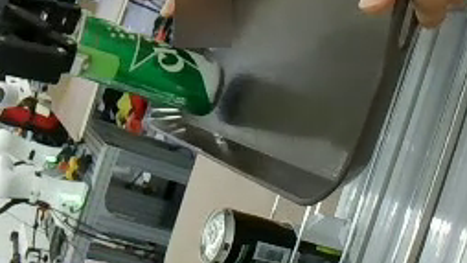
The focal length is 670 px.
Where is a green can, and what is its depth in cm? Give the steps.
Location: (173, 76)
Opposite edges: (139, 94), (156, 43)
Span in pixels = sqrt((156 - 139)^2 + (94 - 43)^2) = 54 px
True span ≈ 4.5 cm
Distance = focal length * true span / span in pixels = 670 * 4.5 / 54 = 55.8 cm
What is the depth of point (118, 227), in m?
2.61
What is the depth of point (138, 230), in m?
2.67
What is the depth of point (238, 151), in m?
0.54
